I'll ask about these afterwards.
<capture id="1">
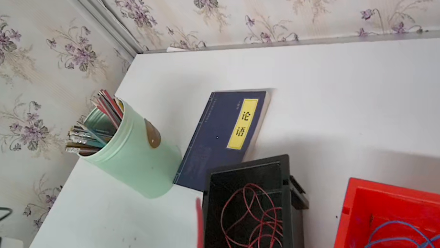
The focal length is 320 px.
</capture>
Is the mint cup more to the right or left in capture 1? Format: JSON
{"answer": "left"}
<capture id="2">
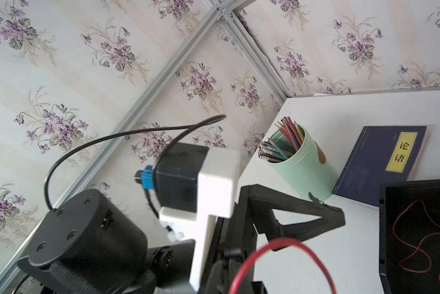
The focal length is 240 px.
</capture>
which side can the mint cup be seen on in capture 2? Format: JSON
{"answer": "right"}
